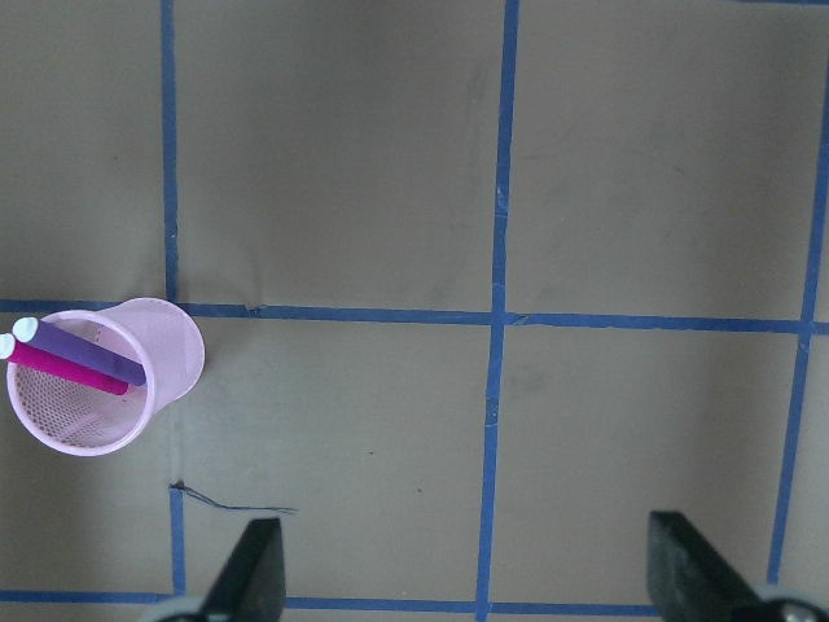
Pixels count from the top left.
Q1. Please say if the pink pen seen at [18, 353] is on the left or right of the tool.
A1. Left.

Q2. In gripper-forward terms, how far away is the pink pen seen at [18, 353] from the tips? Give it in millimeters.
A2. 183 millimeters.

